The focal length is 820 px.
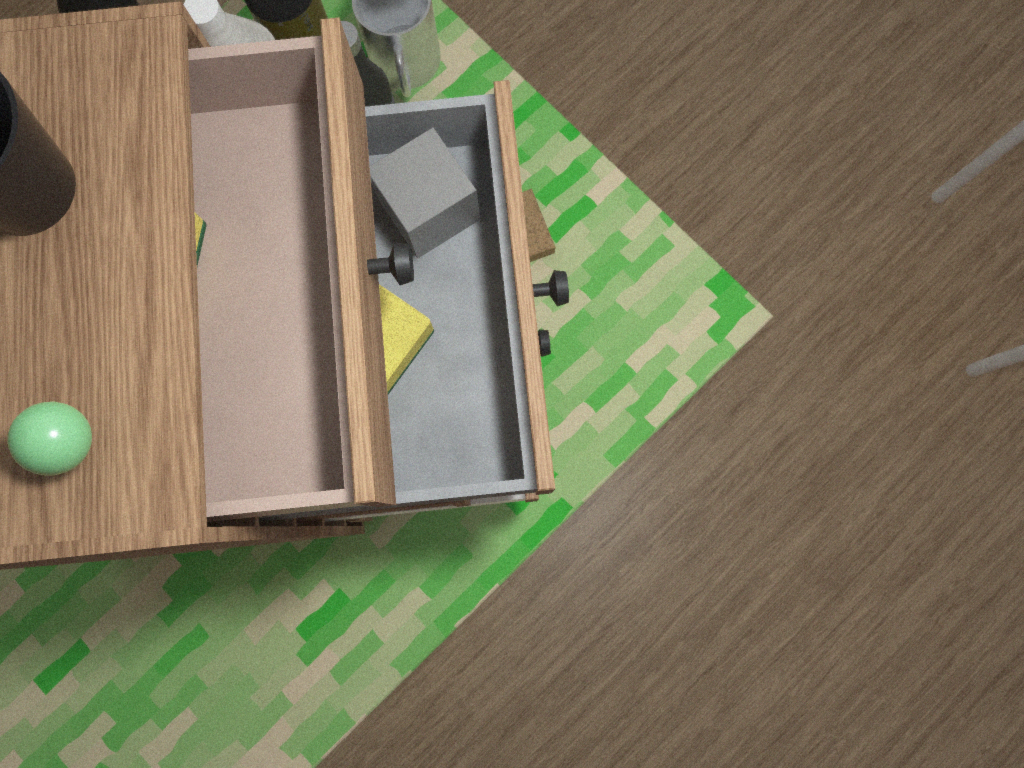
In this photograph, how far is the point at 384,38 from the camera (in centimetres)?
90.8

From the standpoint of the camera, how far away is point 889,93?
70.65 inches

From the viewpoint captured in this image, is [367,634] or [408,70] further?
[408,70]

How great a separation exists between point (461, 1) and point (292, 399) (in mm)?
1555

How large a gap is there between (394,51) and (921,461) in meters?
1.32

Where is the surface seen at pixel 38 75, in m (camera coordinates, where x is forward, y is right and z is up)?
(0.500, -0.290, 0.189)

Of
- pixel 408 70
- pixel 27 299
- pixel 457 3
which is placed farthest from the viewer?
pixel 457 3

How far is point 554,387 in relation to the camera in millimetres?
948

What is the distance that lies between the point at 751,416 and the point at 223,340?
1313 mm

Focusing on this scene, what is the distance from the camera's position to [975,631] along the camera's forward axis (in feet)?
5.25

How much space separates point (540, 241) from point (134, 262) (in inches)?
21.54

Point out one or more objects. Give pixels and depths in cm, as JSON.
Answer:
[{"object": "mug", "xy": [400, 46], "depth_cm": 91.8}, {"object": "ball", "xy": [49, 438], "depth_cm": 42.4}]

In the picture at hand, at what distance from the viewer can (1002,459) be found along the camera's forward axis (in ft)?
5.43

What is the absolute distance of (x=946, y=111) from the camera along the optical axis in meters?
1.79

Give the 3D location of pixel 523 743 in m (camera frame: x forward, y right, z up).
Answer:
(1.573, 0.022, -0.692)

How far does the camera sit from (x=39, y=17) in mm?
506

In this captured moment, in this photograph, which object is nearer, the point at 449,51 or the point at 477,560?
the point at 477,560

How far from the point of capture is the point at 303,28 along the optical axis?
2.911ft
